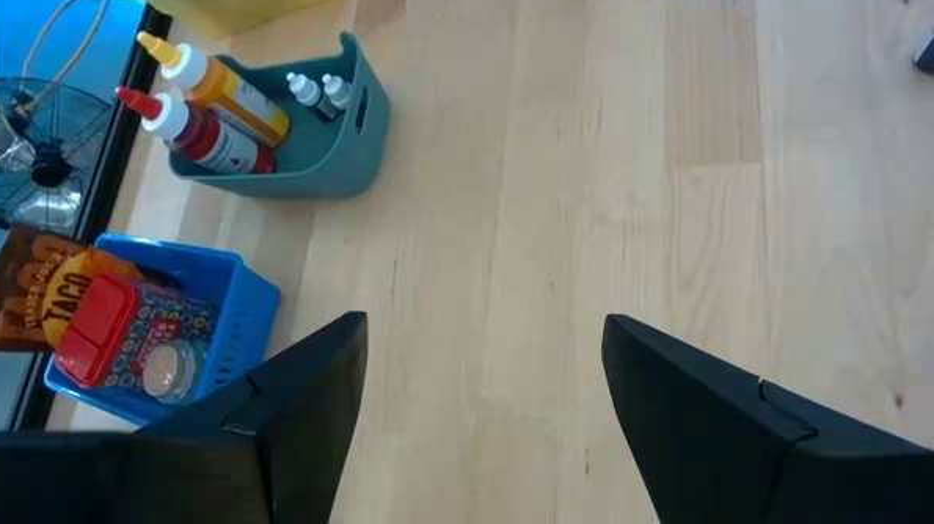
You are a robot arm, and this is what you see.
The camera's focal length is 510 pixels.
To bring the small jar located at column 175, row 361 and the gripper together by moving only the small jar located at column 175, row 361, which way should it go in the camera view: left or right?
right
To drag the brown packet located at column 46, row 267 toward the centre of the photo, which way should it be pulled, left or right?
right
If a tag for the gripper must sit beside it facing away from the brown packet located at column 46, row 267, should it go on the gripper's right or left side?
right
